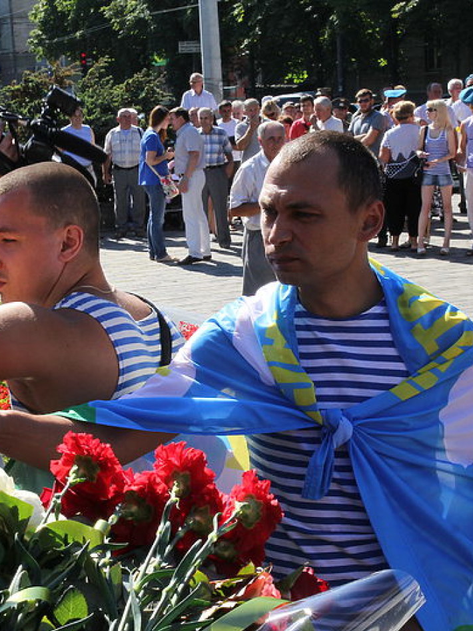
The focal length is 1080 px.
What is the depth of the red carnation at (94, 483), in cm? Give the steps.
Endpoints: (88, 435), (88, 521)
Physical span ≈ 14.1 cm
Span in pixels = 521 - 435 = 86 px
Distance from the camera = focal length · physical span / span in pixels = 1080 · 14.1 / 86 = 177.1 cm
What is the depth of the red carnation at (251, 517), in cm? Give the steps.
Endpoints: (266, 480), (225, 574)
Physical span ≈ 17.3 cm
Span in pixels = √((266 - 225)² + (574 - 480)²) = 103 px
Distance from the camera = focal length · physical span / span in pixels = 1080 · 17.3 / 103 = 181.4 cm
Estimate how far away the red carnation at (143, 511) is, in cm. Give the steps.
Endpoints: (154, 471), (127, 549)
Physical span ≈ 13.2 cm
Span in pixels = √((154 - 127)² + (549 - 471)²) = 83 px
Distance from the camera = focal length · physical span / span in pixels = 1080 · 13.2 / 83 = 171.8 cm
